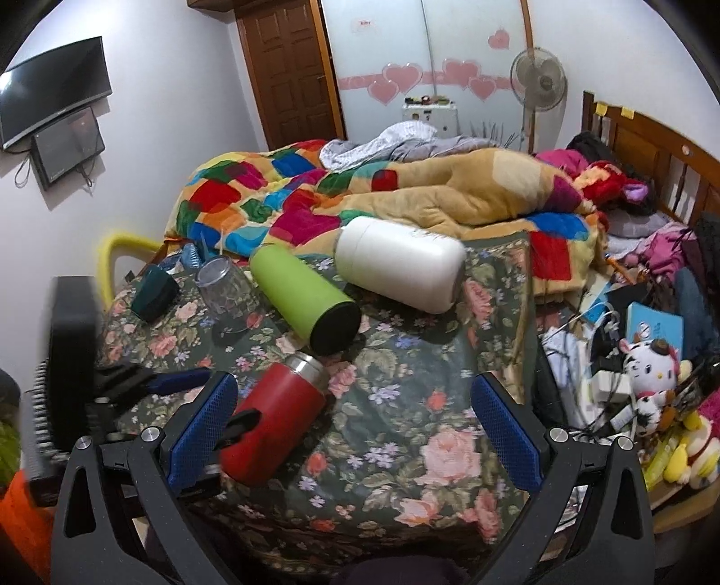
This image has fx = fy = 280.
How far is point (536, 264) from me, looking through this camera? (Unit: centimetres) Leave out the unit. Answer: 44.0
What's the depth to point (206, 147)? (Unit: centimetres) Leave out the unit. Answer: 176.8
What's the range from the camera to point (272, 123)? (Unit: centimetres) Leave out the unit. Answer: 239.5
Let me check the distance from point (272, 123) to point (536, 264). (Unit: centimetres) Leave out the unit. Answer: 286.0
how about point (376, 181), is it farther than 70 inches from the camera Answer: No.
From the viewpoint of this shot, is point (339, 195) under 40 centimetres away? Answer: No.
